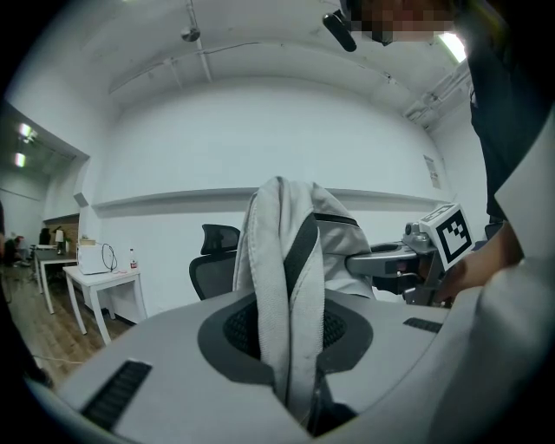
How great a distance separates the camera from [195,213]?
3.246ft

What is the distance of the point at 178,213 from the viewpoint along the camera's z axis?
0.965 metres

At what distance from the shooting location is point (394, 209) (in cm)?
116.8

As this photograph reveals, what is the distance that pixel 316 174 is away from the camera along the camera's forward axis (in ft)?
3.082

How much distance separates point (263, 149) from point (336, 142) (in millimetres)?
618

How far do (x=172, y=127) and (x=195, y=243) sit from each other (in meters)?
1.144

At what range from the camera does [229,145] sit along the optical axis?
2.998ft

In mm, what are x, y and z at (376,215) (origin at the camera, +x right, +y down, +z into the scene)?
(1003, -63, 1140)

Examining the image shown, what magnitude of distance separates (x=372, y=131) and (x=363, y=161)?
1.358 feet

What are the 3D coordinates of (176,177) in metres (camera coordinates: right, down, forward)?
(-0.830, -0.365, 0.887)

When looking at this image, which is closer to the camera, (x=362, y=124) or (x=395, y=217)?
(x=362, y=124)

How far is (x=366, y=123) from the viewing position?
968 mm

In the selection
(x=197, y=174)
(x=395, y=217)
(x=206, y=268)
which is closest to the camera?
(x=206, y=268)

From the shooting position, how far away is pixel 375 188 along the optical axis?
3.222 feet

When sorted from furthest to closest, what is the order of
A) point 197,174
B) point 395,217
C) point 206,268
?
point 395,217, point 197,174, point 206,268

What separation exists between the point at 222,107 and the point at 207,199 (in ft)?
2.869

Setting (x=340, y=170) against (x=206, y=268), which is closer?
(x=206, y=268)

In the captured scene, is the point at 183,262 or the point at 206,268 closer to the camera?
the point at 206,268

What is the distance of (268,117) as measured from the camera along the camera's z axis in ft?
3.044

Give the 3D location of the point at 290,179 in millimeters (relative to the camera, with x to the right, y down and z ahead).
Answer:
(97, -313, 929)

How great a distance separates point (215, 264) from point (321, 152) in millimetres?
1080

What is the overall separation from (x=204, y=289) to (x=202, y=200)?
74.8 cm

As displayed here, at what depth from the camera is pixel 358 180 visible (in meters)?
0.967
